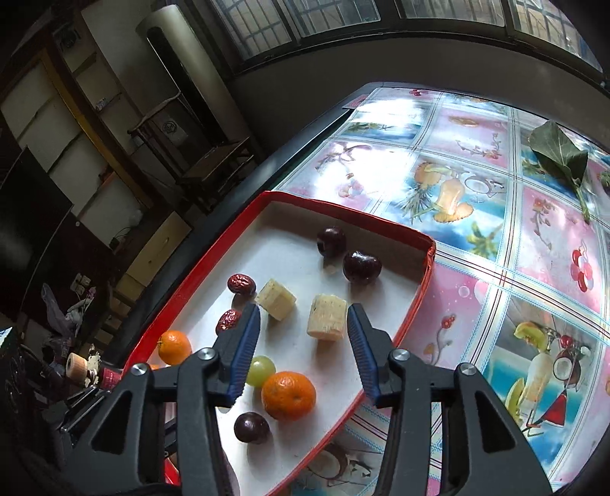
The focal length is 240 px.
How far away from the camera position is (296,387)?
133 mm

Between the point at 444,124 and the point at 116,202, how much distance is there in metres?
2.069

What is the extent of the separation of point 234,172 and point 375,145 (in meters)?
1.152

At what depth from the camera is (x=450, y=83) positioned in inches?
28.03

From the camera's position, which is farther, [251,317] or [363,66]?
[363,66]

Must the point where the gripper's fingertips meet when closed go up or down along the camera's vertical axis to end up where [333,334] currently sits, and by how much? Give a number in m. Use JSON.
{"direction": "down", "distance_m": 0.020}

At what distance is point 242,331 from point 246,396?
111mm

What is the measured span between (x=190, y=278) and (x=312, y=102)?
4.781 feet

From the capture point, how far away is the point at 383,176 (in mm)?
260

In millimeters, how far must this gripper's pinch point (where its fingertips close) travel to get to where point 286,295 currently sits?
57

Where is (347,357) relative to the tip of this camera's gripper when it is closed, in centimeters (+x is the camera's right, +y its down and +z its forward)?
(3.2, 4.1, 2.8)

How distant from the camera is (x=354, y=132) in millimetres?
346

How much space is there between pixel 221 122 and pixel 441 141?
1.679 m

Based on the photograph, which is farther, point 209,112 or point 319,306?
point 209,112

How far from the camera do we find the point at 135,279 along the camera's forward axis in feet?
4.426

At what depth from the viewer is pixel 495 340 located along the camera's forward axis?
0.391 feet

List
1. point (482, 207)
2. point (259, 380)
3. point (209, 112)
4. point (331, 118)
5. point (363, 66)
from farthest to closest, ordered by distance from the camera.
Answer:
point (209, 112), point (363, 66), point (331, 118), point (482, 207), point (259, 380)

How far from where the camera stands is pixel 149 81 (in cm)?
108.1

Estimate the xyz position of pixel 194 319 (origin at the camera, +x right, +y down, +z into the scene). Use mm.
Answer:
(-118, 74, 230)

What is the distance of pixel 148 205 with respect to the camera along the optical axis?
5.333 ft

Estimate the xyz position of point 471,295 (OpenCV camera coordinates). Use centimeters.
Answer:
(13.3, 3.4, 14.6)

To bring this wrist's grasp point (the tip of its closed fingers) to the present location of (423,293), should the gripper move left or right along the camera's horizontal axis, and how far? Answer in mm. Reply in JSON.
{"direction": "right", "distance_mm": 78}

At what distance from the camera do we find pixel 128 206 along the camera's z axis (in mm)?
1514

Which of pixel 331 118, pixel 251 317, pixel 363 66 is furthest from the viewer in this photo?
pixel 363 66

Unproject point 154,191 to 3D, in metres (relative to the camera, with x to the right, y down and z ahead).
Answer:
(-1.198, -0.485, 1.588)

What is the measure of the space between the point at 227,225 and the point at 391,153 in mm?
242

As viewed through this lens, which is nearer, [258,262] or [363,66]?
[258,262]
